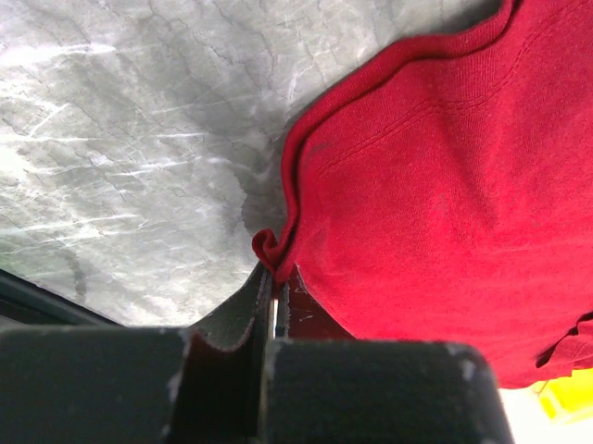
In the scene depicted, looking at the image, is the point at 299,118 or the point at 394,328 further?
the point at 394,328

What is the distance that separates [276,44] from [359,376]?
3.94 inches

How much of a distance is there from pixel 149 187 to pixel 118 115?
0.102ft

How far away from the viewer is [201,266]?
18.0 cm

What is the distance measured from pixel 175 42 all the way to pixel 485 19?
9.4 centimetres

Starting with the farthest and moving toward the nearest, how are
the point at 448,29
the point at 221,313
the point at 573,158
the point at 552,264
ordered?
the point at 552,264, the point at 573,158, the point at 448,29, the point at 221,313

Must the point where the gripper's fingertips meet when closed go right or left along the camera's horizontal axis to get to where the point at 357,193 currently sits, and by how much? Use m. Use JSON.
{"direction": "right", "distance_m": 0.033}

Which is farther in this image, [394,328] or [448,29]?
[394,328]

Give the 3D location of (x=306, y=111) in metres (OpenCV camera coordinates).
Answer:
(0.004, -0.039, 0.125)

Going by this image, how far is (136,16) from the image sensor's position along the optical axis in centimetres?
9.3

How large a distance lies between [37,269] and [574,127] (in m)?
0.24

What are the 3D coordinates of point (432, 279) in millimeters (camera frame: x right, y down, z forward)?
(86, 35, 226)

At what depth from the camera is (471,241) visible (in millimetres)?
202

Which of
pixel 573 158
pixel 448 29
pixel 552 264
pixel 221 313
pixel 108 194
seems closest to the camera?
pixel 221 313

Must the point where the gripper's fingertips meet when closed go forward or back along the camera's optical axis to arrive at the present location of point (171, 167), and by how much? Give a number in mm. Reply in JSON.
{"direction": "back", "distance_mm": 18}

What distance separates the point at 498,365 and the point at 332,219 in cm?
41.1

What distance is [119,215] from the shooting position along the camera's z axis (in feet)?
0.47

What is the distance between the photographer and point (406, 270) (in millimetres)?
211

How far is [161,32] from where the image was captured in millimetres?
97

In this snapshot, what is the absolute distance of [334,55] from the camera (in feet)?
0.37

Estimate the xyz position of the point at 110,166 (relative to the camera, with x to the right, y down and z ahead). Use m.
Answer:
(-0.064, -0.020, 0.126)

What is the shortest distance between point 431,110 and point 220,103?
0.242 feet

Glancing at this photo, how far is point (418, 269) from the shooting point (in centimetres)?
21.3

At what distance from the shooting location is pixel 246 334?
0.246 ft

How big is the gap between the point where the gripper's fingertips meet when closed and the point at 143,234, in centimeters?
6.1

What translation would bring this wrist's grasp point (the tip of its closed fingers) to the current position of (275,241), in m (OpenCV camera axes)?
(-0.002, -0.010, 0.006)

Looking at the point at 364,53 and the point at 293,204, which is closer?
the point at 364,53
